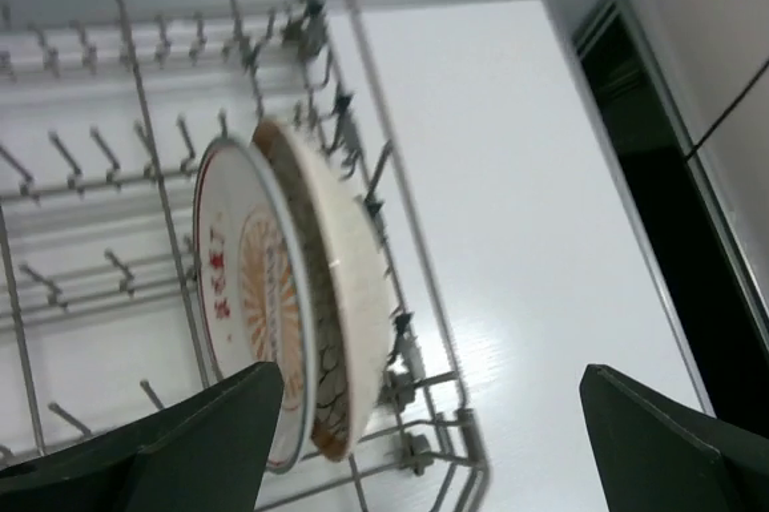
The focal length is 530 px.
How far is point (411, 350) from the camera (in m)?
0.377
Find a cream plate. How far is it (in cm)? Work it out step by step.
Position in the image: (331, 310)
Endpoints: (307, 141), (364, 430)
Span in the image = √((364 − 307)² + (430 − 141)²) = 295 px
Physical span ≈ 14.6 cm
Depth = focal length × physical span ÷ span in the image = 530 × 14.6 ÷ 295 = 26.2 cm
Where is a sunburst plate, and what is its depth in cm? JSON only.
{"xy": [246, 310], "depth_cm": 35.9}
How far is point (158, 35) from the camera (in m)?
0.438
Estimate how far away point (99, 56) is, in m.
0.424
